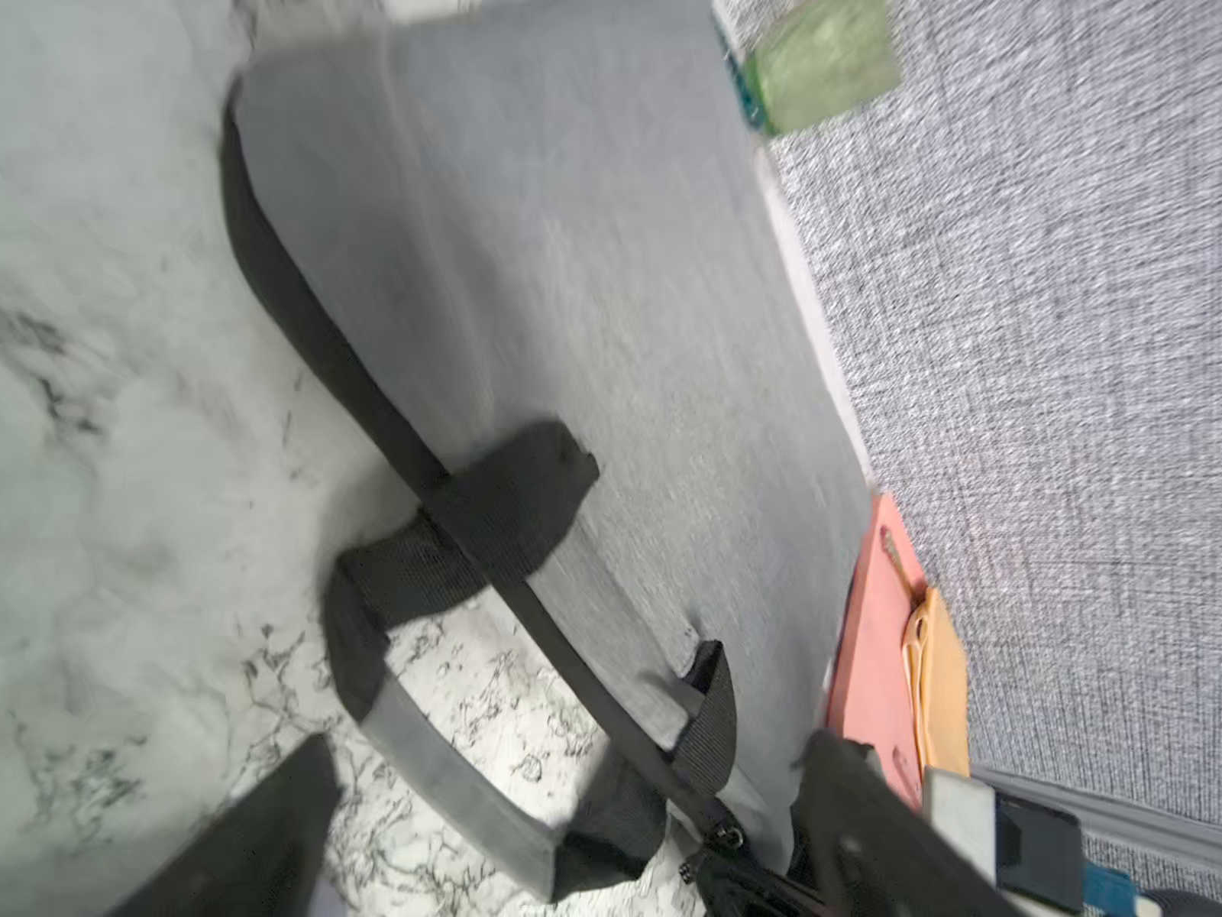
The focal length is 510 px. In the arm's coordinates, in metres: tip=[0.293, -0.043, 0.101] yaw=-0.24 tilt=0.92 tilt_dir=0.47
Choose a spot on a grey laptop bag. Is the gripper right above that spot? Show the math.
Grey laptop bag: pixel (563, 279)
Spot straight below the gripper: (359, 658)
Offset right in the picture ≈ 0.069 m
Offset up in the picture ≈ 0.124 m
Picture right, in the arm's axes = (cos(yaw), sin(yaw)) = (cos(-0.24), sin(-0.24)) = (0.971, -0.238)
Picture up, in the arm's axes = (-sin(yaw), cos(yaw)) = (0.238, 0.971)
Move = offset right · picture right + offset up · picture up = 0.069 · (0.971, -0.238) + 0.124 · (0.238, 0.971) = (0.097, 0.104) m
Target = tip + move = (0.293, -0.043) + (0.097, 0.104) = (0.390, 0.061) m
Distance to move = √(0.097² + 0.104²) = 0.142 m
Lined up (within 0.02 m)? 0.142 ≥ 0.02, so no
